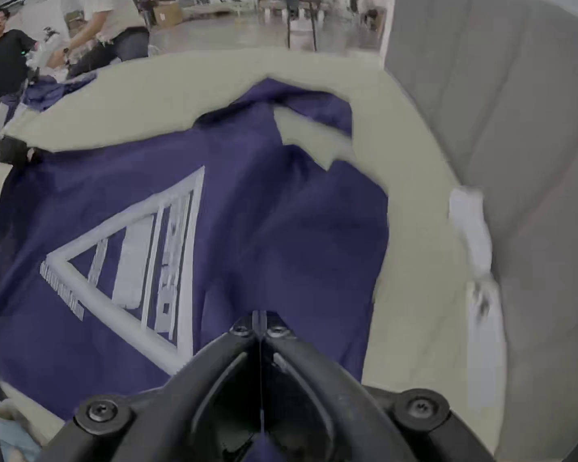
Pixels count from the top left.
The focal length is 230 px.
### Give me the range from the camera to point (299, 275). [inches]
~8.7 in

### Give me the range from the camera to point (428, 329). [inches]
~8.7 in

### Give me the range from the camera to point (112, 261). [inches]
~9.0 in

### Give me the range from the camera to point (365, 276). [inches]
~9.4 in

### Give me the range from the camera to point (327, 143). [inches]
~14.6 in

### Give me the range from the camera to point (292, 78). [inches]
~20.6 in

